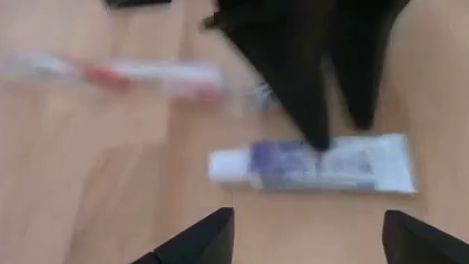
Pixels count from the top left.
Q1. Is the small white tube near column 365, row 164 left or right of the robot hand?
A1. right

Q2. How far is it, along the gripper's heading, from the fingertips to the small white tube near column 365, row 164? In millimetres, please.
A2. 77 millimetres

